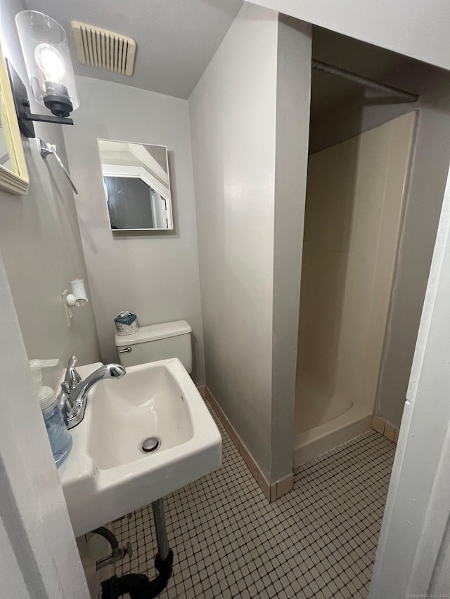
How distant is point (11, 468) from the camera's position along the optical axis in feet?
0.81

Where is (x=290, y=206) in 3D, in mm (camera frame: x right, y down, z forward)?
(253, -360, 900)

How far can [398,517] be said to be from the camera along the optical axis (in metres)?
0.54

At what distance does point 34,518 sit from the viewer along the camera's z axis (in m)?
0.28

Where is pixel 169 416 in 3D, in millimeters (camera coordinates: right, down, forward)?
(-236, 493, 986)

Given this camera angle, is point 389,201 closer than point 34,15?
No

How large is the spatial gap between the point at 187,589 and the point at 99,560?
1.33 ft

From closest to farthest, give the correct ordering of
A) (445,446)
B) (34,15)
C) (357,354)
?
(445,446)
(34,15)
(357,354)

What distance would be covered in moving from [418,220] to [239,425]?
1.58 m

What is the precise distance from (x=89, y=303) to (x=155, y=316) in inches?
17.7

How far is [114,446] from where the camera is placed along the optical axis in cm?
85

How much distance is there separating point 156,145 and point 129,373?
1330 millimetres

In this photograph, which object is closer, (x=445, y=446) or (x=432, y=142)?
(x=445, y=446)

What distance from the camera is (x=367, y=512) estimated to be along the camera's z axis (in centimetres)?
118

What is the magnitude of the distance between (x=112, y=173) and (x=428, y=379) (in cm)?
166

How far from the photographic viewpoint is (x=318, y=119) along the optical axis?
5.56 feet

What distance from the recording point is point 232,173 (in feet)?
3.69

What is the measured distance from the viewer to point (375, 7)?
1.93 ft

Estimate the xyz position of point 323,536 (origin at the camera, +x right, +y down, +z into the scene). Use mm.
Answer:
(465, 1116, 1101)

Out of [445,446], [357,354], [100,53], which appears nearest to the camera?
[445,446]

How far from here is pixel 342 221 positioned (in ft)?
5.39

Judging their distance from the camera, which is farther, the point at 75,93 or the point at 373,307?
the point at 373,307

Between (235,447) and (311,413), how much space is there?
618 mm
